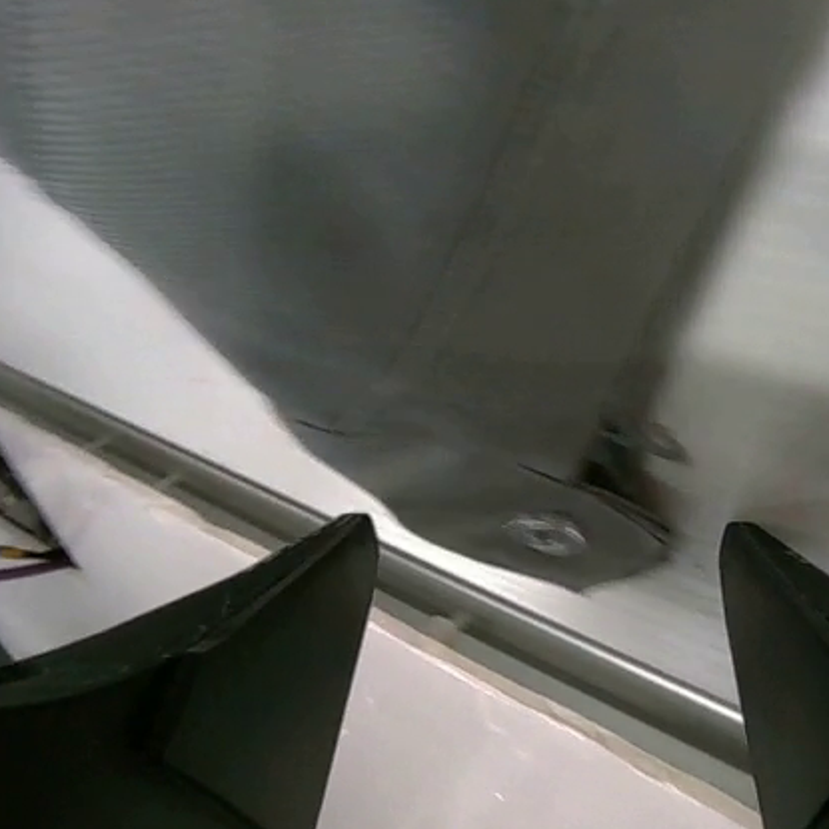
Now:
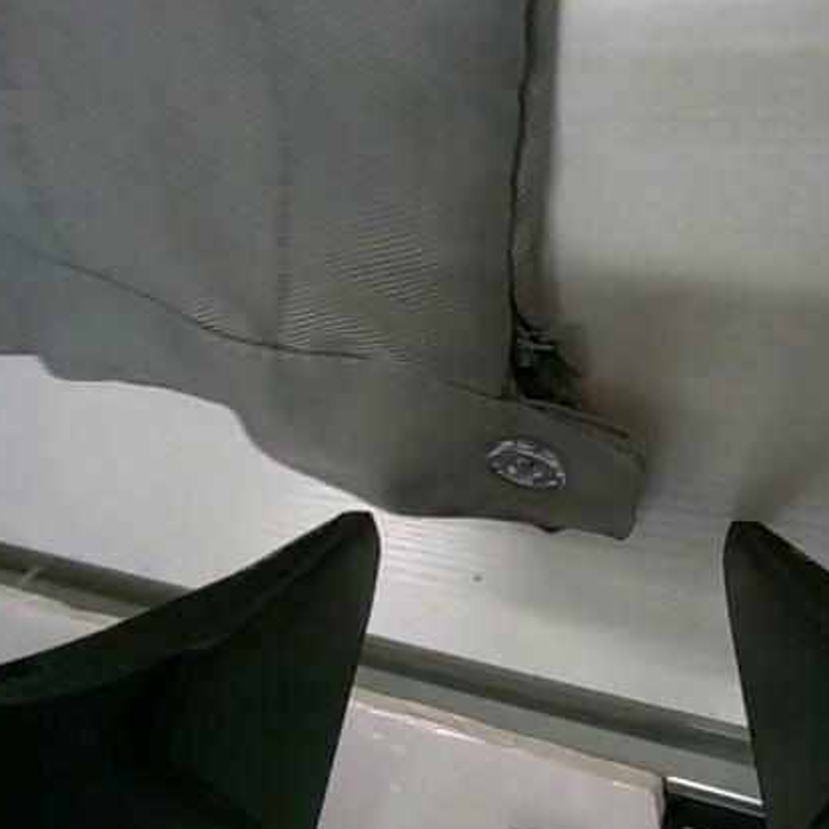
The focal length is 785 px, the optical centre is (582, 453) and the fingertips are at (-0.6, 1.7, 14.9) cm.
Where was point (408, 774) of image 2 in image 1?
[526, 786]
